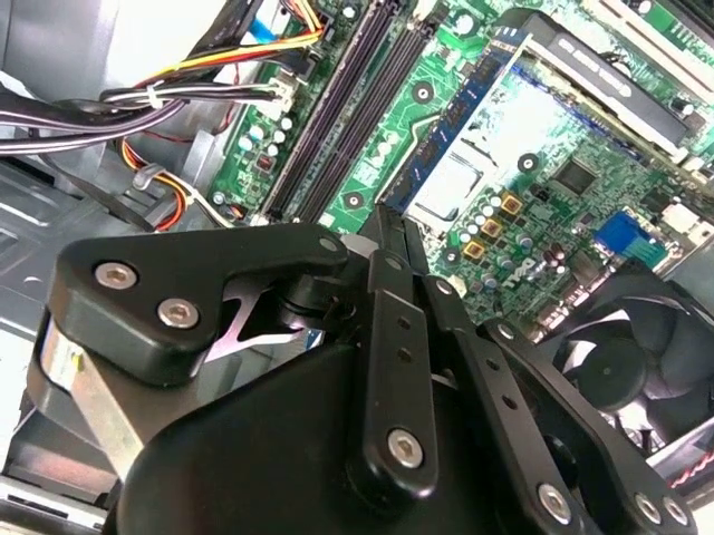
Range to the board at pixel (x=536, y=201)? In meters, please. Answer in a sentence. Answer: The board at pixel (x=536, y=201) lies at roughly 0.272 m from the camera.
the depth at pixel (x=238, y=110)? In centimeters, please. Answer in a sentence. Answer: The range from the camera to pixel (x=238, y=110) is 26.2 cm.
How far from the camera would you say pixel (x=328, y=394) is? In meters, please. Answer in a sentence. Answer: Seen from the camera, pixel (x=328, y=394) lies at a depth of 0.078 m.
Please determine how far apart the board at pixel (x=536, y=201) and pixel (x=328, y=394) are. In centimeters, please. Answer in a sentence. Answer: The Euclidean distance from the board at pixel (x=536, y=201) to pixel (x=328, y=394) measures 23.5 cm.
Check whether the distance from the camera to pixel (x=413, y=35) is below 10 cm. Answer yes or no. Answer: no
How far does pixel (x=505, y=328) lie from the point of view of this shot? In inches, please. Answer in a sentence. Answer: The depth of pixel (x=505, y=328) is 5.0 in.
